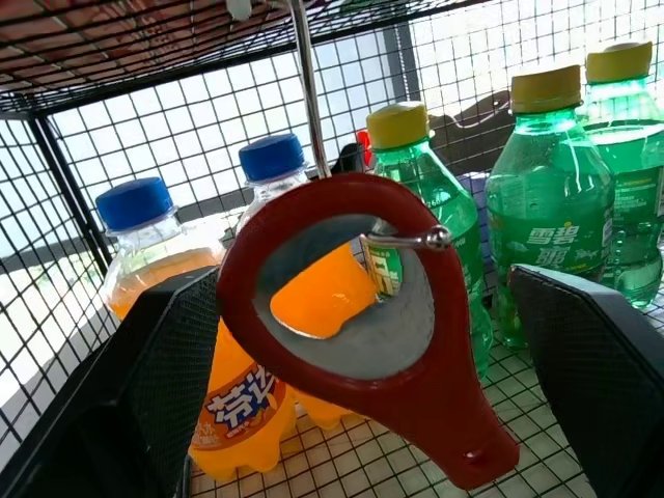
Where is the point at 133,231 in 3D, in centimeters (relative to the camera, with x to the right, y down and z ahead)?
(-8.1, -0.7, 16.5)

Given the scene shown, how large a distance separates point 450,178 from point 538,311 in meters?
0.125

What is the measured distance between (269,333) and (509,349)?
209mm

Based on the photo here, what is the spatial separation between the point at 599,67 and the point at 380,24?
127 mm

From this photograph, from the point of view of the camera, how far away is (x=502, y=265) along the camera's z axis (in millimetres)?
222

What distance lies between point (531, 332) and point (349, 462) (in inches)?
5.95

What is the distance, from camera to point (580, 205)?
0.189 m

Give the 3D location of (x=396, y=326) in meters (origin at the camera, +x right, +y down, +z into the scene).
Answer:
(0.014, 0.017, 0.090)

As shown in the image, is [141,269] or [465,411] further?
[141,269]

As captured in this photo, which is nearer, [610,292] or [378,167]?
[610,292]

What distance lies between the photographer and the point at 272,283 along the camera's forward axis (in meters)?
0.081

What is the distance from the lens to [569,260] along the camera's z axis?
7.74 inches

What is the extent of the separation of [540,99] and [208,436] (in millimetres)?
218

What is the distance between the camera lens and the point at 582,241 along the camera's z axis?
0.193m

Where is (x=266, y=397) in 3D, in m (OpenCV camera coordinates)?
(-0.033, 0.073, 0.201)

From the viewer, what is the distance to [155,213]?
167mm

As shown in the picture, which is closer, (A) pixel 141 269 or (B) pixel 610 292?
(B) pixel 610 292

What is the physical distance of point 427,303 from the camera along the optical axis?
81 mm

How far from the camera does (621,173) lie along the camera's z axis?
215mm

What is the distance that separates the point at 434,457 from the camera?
9.2cm

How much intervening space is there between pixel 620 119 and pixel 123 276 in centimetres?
25.5
